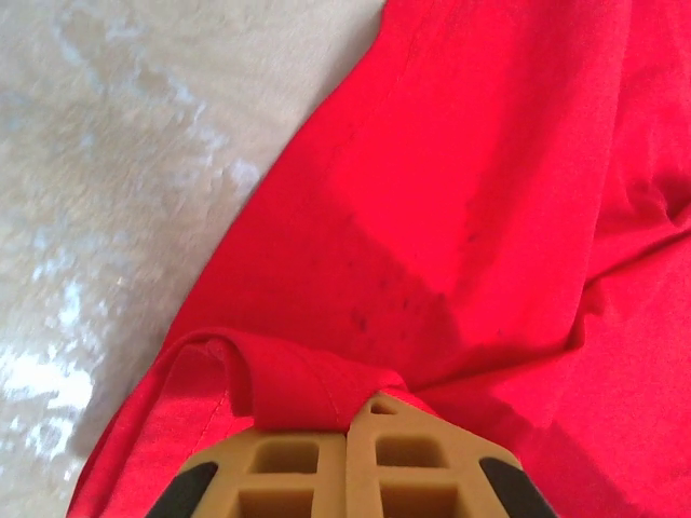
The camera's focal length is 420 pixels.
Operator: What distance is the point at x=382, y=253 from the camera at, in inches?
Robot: The point at x=382, y=253 sits about 5.8 in away.
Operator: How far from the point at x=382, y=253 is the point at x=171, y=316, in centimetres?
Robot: It comes to 7.2 cm.
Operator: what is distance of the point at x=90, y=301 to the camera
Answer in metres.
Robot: Maybe 0.114 m.
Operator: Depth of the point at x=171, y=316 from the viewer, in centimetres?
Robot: That's 12.5 cm.
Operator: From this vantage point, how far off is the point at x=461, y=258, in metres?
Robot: Roughly 0.162 m from the viewpoint.
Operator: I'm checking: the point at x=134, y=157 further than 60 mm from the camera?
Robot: Yes.
